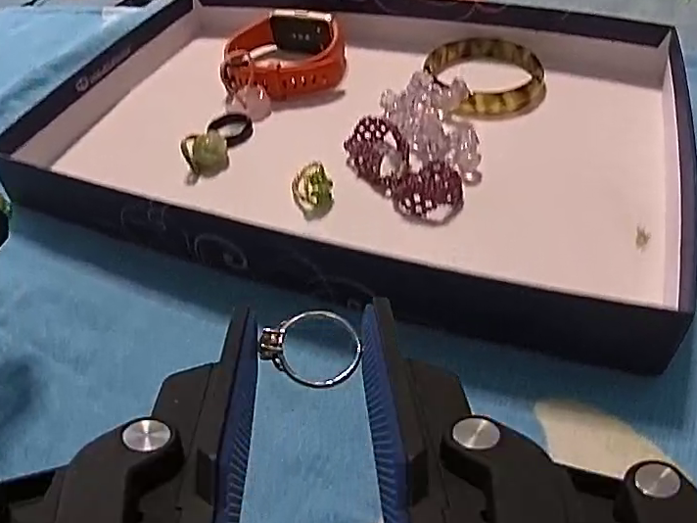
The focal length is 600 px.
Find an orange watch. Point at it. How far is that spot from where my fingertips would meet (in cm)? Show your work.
Where the fingertips would meet: at (311, 342), depth ≈ 12.9 cm
Orange watch: at (310, 34), depth ≈ 33.1 cm
Ahead = object depth − fingertip depth = 33.1 − 12.9 = 20.2 cm
Right of the fingertips ≈ 0.1 cm
Down from the fingertips ≈ -11.5 cm
Distance = √(ahead² + right² + down²) = √(20.2² + 0.1² + (-11.5)²) = 23.2 cm
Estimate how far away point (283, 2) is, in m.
0.357
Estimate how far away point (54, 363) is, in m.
0.197
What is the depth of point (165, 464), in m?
0.071
